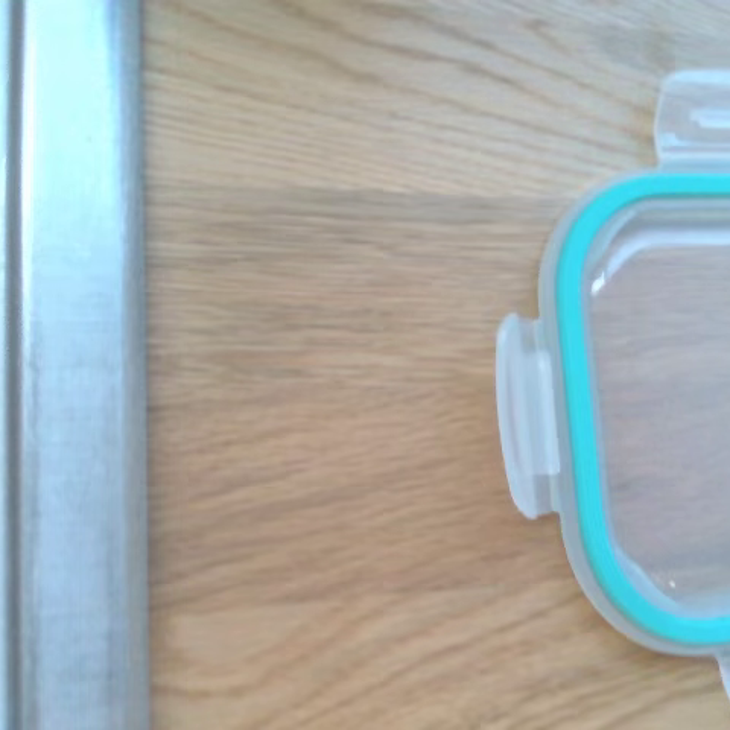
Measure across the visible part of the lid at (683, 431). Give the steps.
Actual size ~ 16.4 cm
Edges: (683, 72), (683, 653)
Size in the image = 653 - 72 = 581 px
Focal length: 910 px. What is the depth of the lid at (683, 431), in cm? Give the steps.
Depth = focal length * actual size / size in the image = 910 * 16.4 / 581 = 25.7 cm
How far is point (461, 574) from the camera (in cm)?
23.2
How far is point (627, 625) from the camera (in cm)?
23.6
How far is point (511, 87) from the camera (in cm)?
25.4
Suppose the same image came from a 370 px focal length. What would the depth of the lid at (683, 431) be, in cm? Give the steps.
Depth = focal length * actual size / size in the image = 370 * 16.4 / 581 = 10.4 cm
